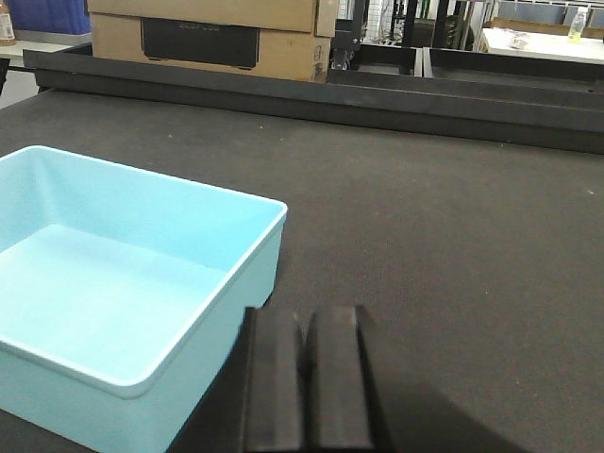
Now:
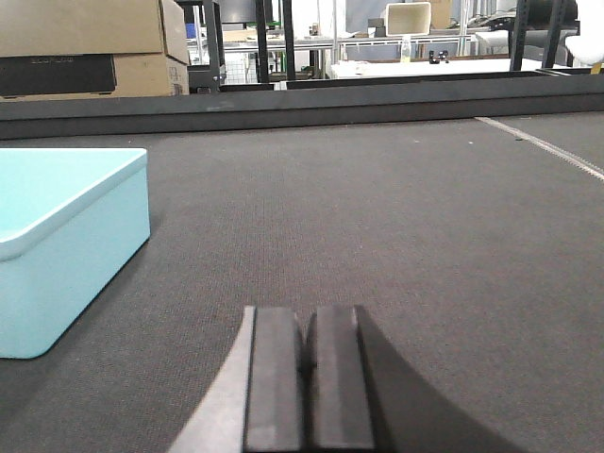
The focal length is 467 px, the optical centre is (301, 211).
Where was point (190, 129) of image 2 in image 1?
[323, 120]
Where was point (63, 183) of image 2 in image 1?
[197, 219]
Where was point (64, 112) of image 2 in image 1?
[203, 83]
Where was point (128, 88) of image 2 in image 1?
[269, 66]
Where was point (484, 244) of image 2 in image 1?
out of view
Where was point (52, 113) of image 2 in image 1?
[191, 82]
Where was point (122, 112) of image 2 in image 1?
[258, 92]
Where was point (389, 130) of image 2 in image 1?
[555, 165]
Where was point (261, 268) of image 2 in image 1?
hidden
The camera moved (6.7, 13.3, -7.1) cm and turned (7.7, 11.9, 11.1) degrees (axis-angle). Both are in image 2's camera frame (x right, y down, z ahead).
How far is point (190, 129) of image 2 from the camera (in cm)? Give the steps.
Same point in image 1: (323, 120)
Lens distortion: small
With the camera's turn undone = (323, 120) rotated by (-7.7, -11.9, -11.1) degrees = (214, 190)
Parallax in y = 190 - 129 = 61 px
Pixels from centre = 190 - 211 = -21 px
Depth = (focal length × move down - pixels from centre × move ahead) / parallax = (467 × 13.3 - (-21) × (-7.1)) / 61 = (6211.1 - 149.1) / 61 = 6062 / 61 = 99.4 cm
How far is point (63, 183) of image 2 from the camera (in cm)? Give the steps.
Same point in image 1: (197, 219)
Lens distortion: small
With the camera's turn undone = (197, 219) rotated by (-7.7, -11.9, -11.1) degrees = (97, 317)
Parallax in y = 317 - 183 = 134 px
Pixels from centre = 317 - 211 = 106 px
Depth = (focal length × move down - pixels from centre × move ahead) / parallax = (467 × 13.3 - 106 × (-7.1)) / 134 = (6211.1 - (-752.6)) / 134 = 6963.7 / 134 = 52.0 cm
